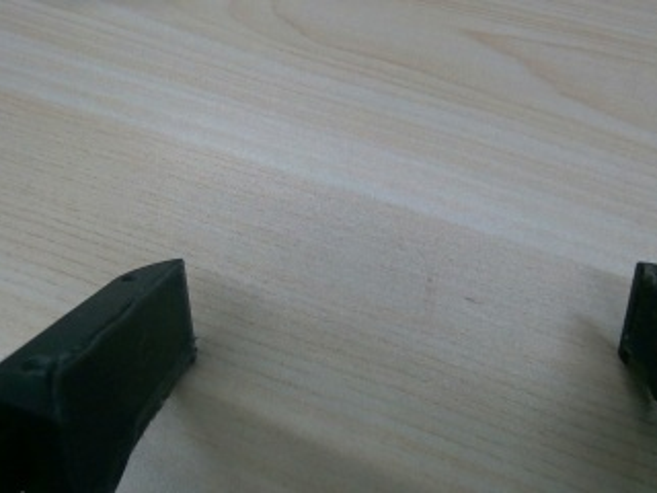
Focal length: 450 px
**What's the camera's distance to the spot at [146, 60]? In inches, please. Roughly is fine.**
6 in

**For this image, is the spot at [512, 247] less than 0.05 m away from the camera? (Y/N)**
N

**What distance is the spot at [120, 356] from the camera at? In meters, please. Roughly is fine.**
0.07 m

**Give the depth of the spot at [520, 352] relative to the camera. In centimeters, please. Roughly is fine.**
9 cm

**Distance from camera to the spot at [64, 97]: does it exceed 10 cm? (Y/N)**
Y

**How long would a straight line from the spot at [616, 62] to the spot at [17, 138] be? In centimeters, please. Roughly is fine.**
18 cm

